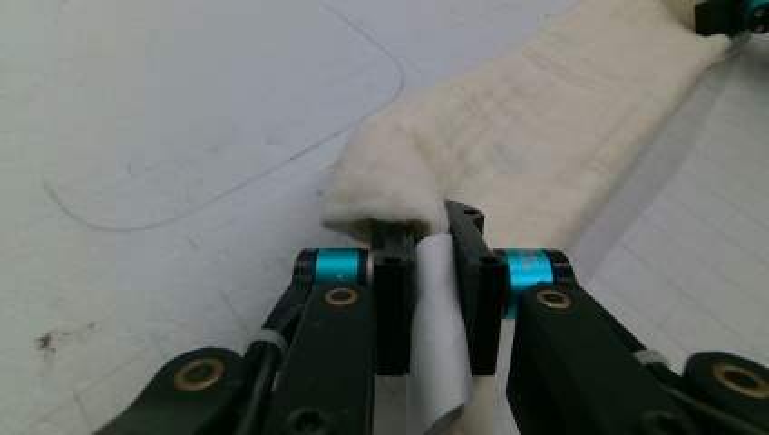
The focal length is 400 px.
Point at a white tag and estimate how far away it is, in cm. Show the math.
Pixel: (439, 318)
Edges: (412, 334), (465, 334)
Size in the image = 465 - 412 = 53 px
Physical size ≈ 1.1 cm
Distance = focal length · physical size / size in the image = 400 · 1.1 / 53 = 8.3 cm
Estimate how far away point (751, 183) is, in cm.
17.1
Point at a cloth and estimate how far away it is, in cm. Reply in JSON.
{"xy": [508, 136], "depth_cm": 16.2}
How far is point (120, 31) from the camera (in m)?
0.174
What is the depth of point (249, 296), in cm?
11.5
